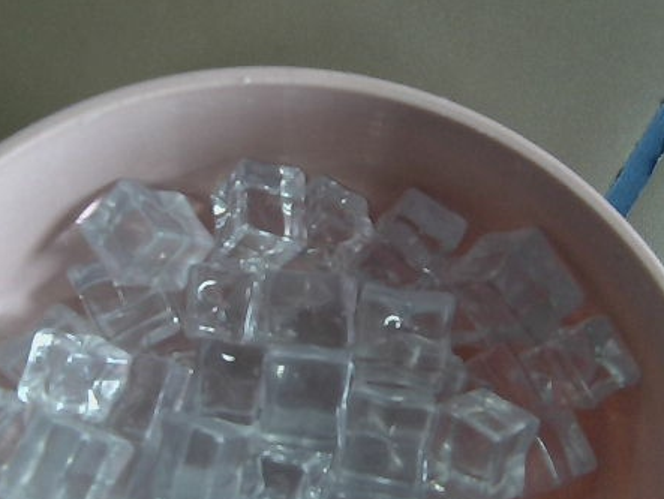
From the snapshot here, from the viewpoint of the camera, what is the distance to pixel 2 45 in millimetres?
235

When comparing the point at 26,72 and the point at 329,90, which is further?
the point at 26,72

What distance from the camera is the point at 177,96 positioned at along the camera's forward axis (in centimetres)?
14.2

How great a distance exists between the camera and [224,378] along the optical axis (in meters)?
0.18

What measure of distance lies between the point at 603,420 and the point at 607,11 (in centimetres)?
14.3

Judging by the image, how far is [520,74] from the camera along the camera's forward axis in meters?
0.24

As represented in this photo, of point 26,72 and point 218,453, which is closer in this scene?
point 218,453

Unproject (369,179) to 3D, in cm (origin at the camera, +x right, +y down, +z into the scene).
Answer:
(1.0, -1.9, 18.8)

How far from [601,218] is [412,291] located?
0.06 m

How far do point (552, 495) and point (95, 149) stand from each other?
15.4 centimetres

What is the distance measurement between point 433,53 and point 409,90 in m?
0.11

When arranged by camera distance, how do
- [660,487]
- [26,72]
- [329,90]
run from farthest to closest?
[26,72] → [660,487] → [329,90]

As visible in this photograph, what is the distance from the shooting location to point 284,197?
0.19 metres

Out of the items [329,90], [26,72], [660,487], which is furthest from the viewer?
[26,72]

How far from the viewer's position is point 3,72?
235 millimetres

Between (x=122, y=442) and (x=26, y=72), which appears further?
(x=26, y=72)

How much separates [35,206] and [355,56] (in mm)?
123

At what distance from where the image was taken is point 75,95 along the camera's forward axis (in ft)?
0.78

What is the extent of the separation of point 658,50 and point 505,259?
0.395 feet

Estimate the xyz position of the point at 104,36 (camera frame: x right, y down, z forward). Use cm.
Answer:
(-7.7, -7.2, 23.6)

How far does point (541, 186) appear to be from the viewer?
15.0 centimetres

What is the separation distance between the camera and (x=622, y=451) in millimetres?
179

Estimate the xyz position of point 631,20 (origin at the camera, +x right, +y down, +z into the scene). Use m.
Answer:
(0.105, -0.080, 0.243)
